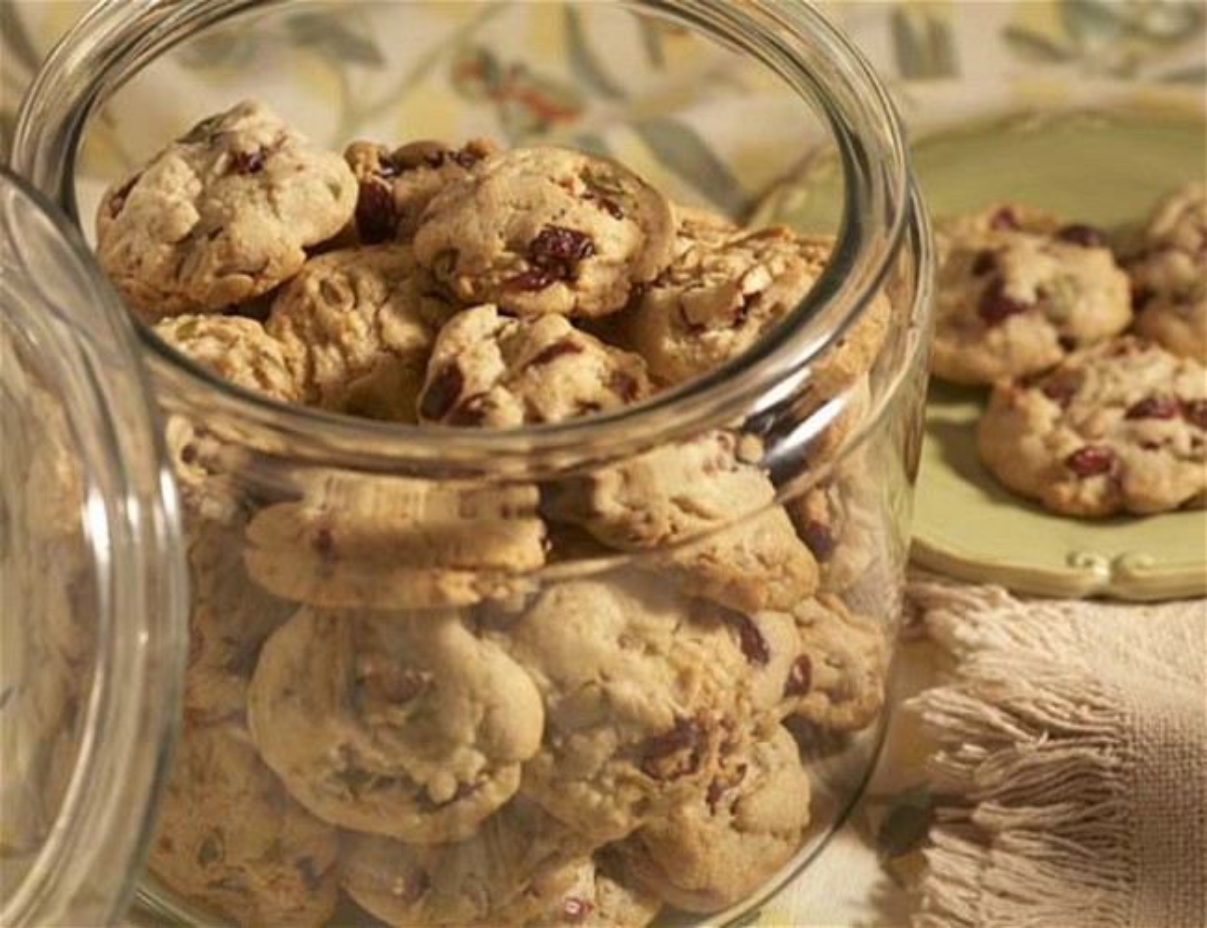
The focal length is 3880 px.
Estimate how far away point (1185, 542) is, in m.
0.97
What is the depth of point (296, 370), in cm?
84.3
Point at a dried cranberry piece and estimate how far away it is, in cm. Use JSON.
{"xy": [554, 257], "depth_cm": 83.6}
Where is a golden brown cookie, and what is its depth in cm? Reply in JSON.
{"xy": [392, 721], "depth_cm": 81.1}
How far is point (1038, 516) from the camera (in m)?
0.98
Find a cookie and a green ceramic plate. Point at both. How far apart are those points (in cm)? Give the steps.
Cookie: at (396, 544), depth ≈ 79.3 cm
Green ceramic plate: at (949, 463), depth ≈ 99.7 cm
Offset across the image ≈ 13.2 cm
Depth offset = 99.7 - 79.3 = 20.4 cm
Total distance = √(offset across the image² + depth offset²) = √(13.2² + 20.4²) = 24.3 cm
